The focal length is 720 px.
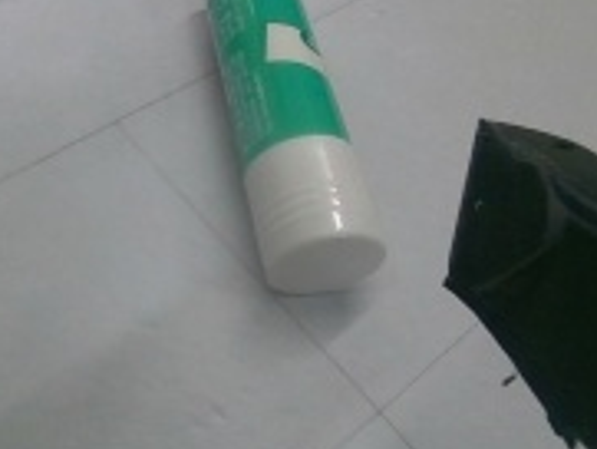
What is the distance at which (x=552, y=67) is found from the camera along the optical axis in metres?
0.23

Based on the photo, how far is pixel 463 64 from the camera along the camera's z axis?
8.62 inches

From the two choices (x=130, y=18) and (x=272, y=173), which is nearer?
(x=272, y=173)

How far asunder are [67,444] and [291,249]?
0.191 ft

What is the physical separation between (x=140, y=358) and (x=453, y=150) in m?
0.10

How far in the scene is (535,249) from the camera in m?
0.10

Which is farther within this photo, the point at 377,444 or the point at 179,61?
the point at 179,61

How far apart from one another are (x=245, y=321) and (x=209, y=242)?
0.02 meters

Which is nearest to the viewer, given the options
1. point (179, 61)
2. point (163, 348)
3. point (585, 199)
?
point (585, 199)

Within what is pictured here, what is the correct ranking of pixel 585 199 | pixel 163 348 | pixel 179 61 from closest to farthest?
pixel 585 199, pixel 163 348, pixel 179 61

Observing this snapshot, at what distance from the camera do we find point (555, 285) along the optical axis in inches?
3.66

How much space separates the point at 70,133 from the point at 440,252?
0.308ft

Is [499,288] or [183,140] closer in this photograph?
[499,288]

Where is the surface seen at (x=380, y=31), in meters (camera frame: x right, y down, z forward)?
(0.023, -0.057, 0.220)

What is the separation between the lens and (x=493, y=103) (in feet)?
0.70

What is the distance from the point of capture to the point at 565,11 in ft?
0.81

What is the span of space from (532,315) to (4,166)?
119 mm

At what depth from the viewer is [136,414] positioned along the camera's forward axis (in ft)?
0.45

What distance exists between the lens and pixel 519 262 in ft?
0.33

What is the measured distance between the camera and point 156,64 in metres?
0.19

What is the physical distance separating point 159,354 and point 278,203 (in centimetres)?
4.0

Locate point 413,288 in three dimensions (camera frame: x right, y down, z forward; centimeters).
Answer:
(2.5, 1.5, 17.1)

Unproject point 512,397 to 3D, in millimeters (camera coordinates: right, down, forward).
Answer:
(44, 37, 163)
